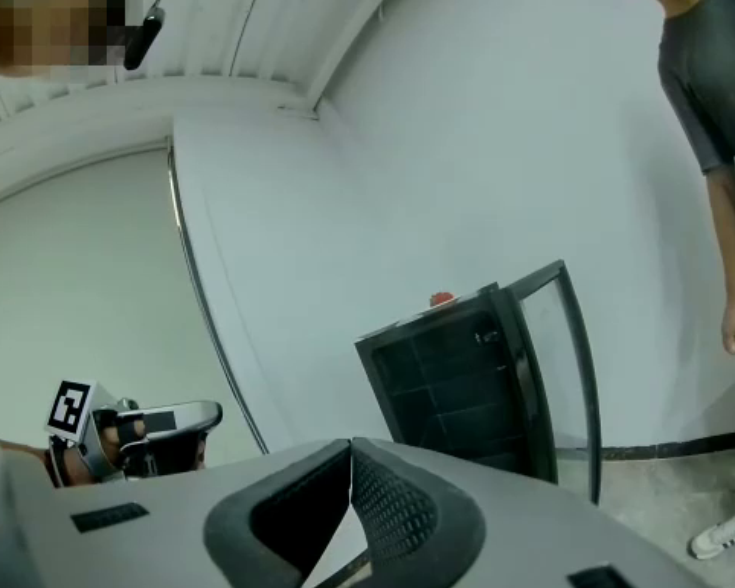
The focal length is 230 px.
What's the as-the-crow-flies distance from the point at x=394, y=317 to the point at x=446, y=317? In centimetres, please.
73.8 centimetres or so.

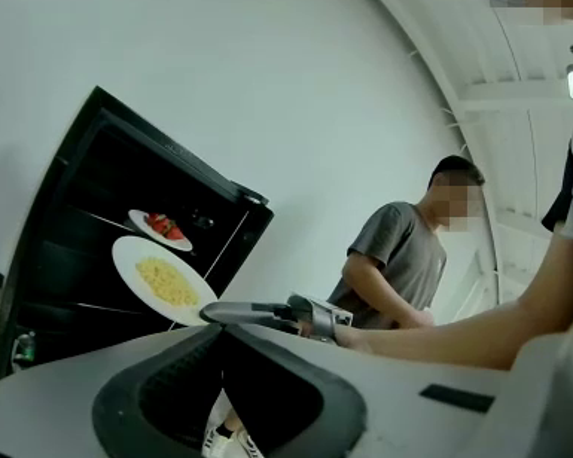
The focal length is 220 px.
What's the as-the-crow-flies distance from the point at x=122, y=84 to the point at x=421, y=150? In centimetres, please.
209.5 centimetres or so.

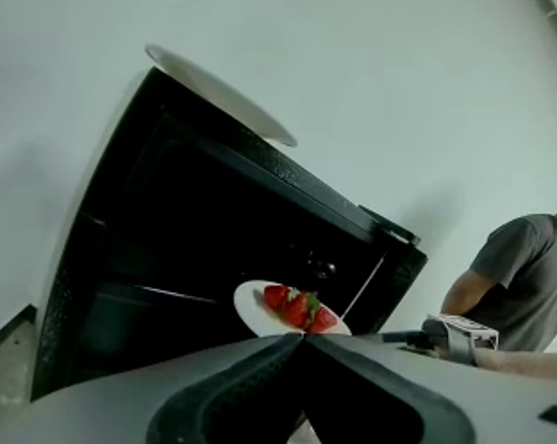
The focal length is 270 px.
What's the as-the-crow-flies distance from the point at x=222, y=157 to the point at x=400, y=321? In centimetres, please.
130.5 centimetres or so.

